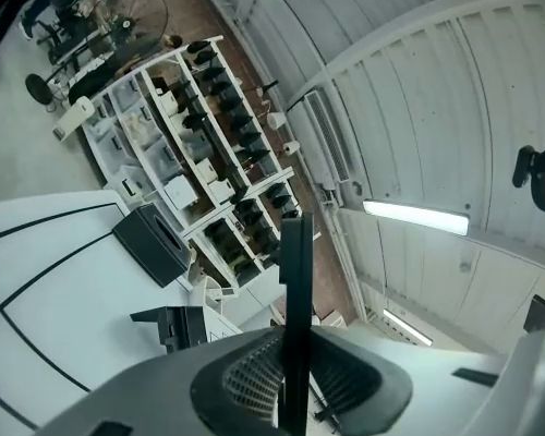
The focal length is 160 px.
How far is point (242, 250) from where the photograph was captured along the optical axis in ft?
6.911

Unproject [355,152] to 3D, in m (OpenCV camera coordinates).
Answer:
(1.116, -0.947, 2.071)

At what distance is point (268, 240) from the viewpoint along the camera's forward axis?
2.168 m

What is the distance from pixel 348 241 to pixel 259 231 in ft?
7.836

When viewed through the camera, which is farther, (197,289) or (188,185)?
(188,185)

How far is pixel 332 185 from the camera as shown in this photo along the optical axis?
2517mm

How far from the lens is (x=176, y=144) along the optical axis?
1.867 metres

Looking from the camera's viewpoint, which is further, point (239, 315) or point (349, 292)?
point (349, 292)

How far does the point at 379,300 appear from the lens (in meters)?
3.286

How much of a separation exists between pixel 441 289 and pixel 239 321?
129.02 inches

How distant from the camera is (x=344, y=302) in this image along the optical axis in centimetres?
393.2

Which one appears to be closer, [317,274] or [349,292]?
[317,274]

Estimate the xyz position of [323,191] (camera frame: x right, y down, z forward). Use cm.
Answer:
(91.6, -50.7, 294.7)

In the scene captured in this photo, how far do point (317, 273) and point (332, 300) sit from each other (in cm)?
112.4

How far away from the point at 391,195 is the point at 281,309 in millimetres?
3133

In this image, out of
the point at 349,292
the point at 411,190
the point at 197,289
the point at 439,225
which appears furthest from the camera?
the point at 349,292

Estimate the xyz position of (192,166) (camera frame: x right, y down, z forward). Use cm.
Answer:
(-90.1, -59.4, 180.6)

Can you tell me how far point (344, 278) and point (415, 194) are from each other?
2.881 meters

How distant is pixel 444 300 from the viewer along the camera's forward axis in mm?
1550

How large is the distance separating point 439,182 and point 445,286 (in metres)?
1.592

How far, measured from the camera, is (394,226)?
6.942 ft

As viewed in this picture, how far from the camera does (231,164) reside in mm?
1876

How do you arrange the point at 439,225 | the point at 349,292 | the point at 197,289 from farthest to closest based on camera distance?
the point at 349,292 > the point at 439,225 > the point at 197,289
